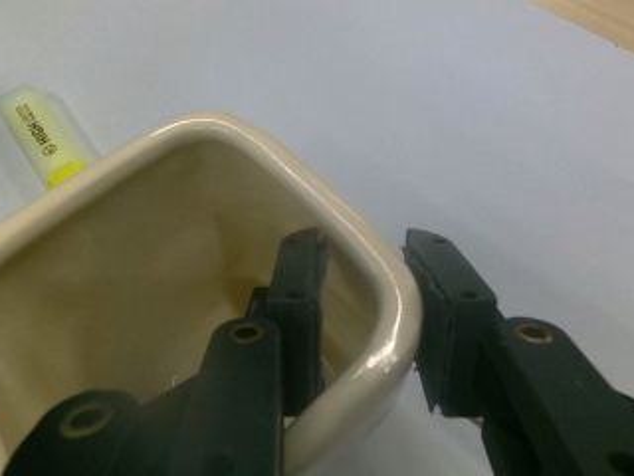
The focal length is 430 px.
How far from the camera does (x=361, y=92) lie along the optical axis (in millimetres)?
253

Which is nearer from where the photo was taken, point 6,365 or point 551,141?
point 6,365

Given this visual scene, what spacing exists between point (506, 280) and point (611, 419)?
5.81 inches

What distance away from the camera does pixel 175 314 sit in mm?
153

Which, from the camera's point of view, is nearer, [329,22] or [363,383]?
[363,383]

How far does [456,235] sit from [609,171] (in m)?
0.088

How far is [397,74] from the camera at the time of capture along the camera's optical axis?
0.846 feet

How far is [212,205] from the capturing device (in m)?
0.114

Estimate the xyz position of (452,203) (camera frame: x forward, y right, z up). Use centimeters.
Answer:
(21.1, 6.7, 1.7)

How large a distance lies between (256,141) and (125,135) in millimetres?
199

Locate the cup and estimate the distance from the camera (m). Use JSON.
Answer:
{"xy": [151, 149], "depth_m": 0.087}

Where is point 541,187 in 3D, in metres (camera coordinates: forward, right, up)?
(0.212, 0.112, 0.025)

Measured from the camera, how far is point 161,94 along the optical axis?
0.267 m

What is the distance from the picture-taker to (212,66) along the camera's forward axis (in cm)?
27.5

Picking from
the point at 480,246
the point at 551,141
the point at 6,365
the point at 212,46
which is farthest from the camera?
the point at 212,46

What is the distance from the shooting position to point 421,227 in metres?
0.207

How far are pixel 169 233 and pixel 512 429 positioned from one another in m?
0.090

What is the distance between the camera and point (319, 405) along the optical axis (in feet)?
0.199
